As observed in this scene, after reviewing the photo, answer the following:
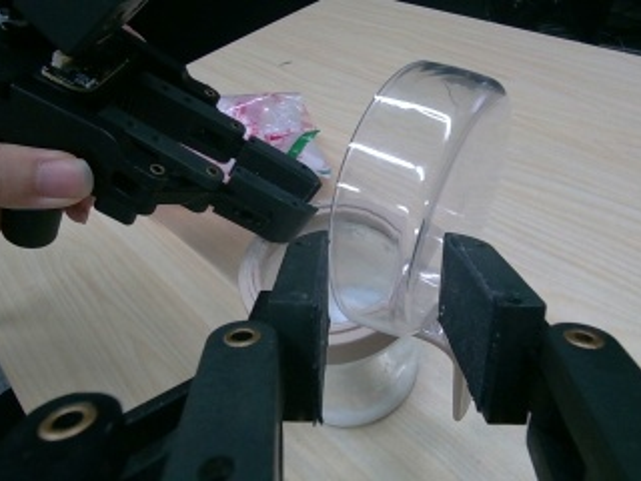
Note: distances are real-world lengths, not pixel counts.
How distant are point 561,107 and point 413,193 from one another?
37.5 centimetres

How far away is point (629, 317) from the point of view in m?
0.24

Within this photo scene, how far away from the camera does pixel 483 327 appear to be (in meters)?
0.07

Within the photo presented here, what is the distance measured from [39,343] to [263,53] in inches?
16.05

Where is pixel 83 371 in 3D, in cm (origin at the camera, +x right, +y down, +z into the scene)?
(-14.6, 8.1, 27.8)

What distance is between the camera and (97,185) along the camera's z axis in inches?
6.59

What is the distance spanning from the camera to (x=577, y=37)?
1506 mm

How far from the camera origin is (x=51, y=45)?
0.17 meters

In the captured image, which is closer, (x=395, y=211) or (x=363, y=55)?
(x=395, y=211)

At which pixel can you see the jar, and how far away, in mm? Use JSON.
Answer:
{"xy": [365, 385], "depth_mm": 238}

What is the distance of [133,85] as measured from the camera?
187 mm

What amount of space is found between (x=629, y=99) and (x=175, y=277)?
42.8 centimetres

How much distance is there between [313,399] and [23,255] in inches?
14.43

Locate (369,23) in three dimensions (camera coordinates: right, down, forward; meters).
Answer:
(0.065, -0.286, 0.568)

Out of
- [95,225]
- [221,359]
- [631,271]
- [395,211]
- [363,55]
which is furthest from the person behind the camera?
[363,55]

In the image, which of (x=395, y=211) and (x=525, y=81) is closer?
(x=395, y=211)

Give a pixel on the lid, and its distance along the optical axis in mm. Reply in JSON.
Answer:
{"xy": [413, 151], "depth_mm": 97}

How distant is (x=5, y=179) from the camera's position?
152 millimetres

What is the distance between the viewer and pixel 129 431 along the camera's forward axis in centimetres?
6.2
